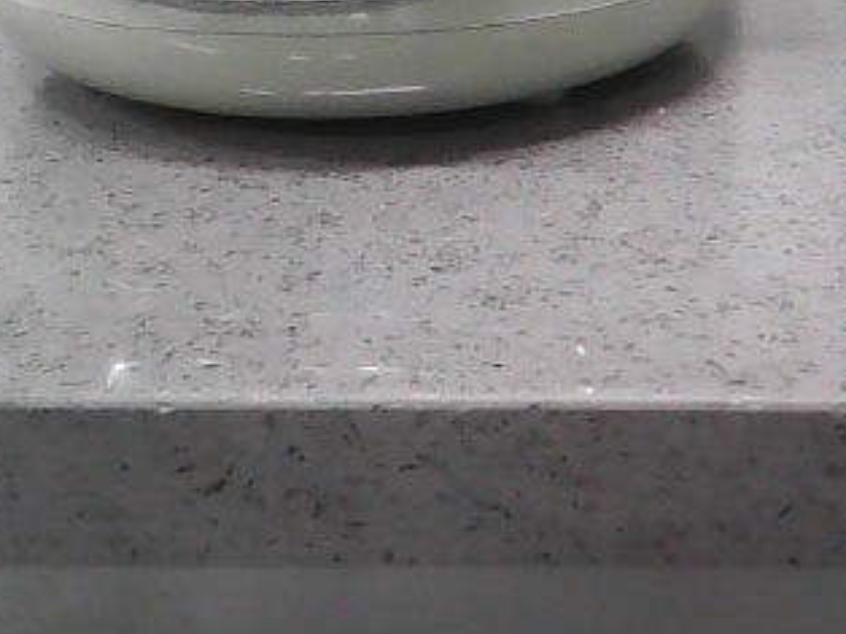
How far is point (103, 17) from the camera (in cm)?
34.0
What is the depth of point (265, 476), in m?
0.258
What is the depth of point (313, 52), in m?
0.331
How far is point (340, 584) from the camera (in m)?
0.291
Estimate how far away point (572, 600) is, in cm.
29.3
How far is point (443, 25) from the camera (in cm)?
33.5
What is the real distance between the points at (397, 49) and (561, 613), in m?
0.143
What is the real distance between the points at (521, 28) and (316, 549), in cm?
14.4
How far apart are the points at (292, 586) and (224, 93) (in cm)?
12.7
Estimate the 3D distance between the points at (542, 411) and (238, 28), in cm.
13.9
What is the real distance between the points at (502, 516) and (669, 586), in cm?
5.2
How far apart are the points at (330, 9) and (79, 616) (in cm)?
15.2
